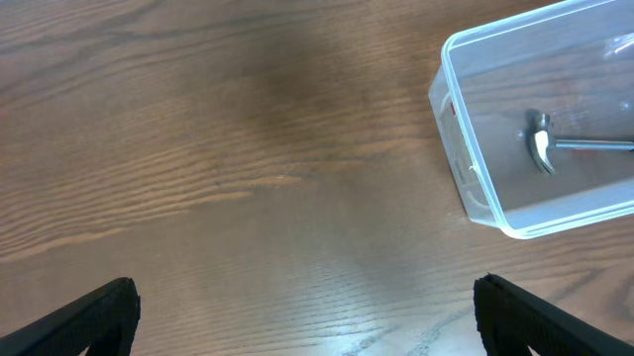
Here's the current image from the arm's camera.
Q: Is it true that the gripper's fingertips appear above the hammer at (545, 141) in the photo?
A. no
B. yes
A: A
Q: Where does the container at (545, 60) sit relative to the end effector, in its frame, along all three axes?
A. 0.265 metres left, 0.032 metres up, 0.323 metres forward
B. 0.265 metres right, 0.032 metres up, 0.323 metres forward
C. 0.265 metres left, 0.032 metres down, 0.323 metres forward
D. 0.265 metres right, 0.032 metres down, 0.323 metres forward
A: B
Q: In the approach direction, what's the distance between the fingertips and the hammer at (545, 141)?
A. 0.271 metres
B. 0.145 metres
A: A
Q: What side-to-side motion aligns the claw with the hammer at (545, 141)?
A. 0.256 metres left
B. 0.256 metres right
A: B
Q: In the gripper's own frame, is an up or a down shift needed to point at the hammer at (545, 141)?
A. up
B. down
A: B
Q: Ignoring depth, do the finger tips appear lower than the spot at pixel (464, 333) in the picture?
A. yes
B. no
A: B
